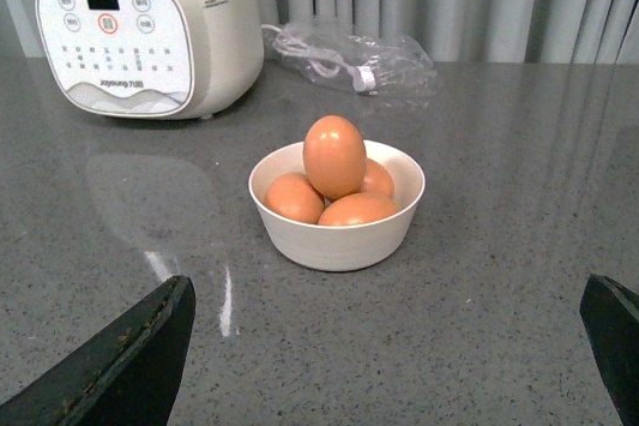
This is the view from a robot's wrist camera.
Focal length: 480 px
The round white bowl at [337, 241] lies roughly one hundred eighty-six millimetres from the fingertips.
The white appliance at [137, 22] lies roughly four hundred twenty-two millimetres from the fingertips.
